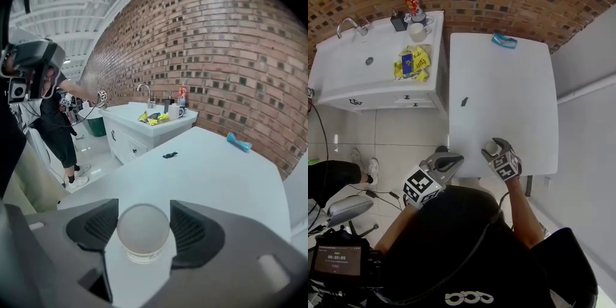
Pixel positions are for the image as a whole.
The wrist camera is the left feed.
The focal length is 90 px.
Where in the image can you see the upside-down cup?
(142, 238)

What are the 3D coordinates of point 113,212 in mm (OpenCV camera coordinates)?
(-46, 70, 90)

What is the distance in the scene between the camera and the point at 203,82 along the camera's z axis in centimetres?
53.3

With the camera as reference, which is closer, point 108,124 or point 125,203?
point 125,203

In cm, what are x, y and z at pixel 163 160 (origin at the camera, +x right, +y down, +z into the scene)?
(3.4, 2.4, 31.2)

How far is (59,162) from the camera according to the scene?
3.952 ft

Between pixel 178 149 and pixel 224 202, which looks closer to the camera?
pixel 224 202

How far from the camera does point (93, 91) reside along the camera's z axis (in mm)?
2371

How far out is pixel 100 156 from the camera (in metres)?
1.45

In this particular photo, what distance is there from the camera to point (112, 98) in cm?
158.4

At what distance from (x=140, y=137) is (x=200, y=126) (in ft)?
1.65

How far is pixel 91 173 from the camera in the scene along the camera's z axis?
1135mm

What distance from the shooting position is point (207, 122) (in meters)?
0.65

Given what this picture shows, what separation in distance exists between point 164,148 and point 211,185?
21.2 cm

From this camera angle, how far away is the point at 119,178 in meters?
0.24

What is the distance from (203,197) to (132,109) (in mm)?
1028

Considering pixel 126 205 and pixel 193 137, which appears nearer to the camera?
pixel 126 205

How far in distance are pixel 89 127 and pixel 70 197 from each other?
2319 mm

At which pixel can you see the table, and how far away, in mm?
(215, 175), 266 mm
